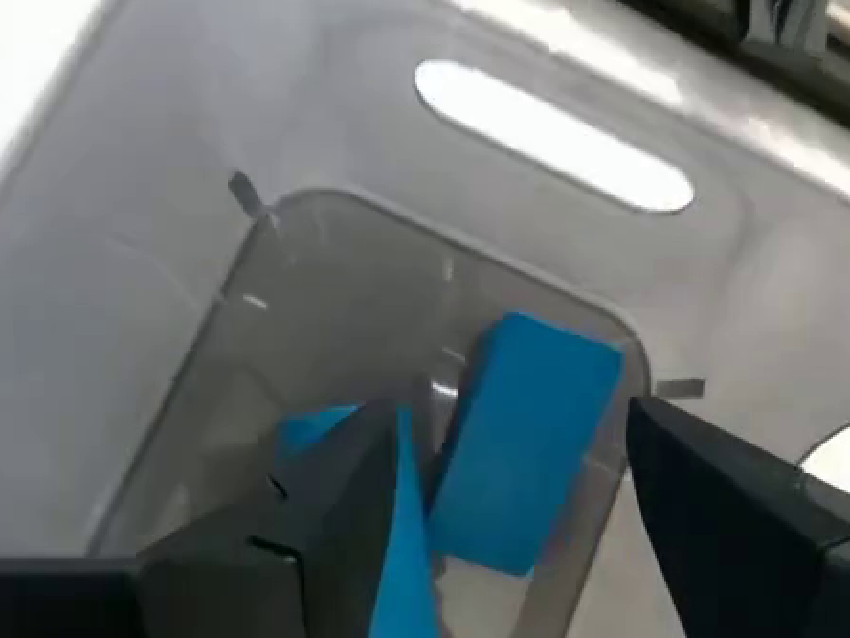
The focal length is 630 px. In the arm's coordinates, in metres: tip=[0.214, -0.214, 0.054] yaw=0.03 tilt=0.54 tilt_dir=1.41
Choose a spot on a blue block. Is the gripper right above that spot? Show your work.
Blue block: at (527, 458)
Where the gripper would land: (492, 428)
Offset right in the picture ≈ 0.009 m
Offset up in the picture ≈ -0.007 m
Picture right, in the arm's axes = (cos(yaw), sin(yaw)) = (cos(0.03), sin(0.03)) = (1.000, 0.030)
Picture up, in the arm's axes = (-sin(yaw), cos(yaw)) = (-0.030, 1.000)
Move = offset right × picture right + offset up × picture up = 0.009 × (1.000, 0.030) + (-0.007) × (-0.030, 1.000) = (0.009, -0.007) m
Goal = tip + move = (0.214, -0.214) + (0.009, -0.007) = (0.223, -0.221) m
Length of the move = √(0.009² + (-0.007)²) = 0.011 m
Lined up (within 0.02 m)? 0.011 < 0.02, so yes
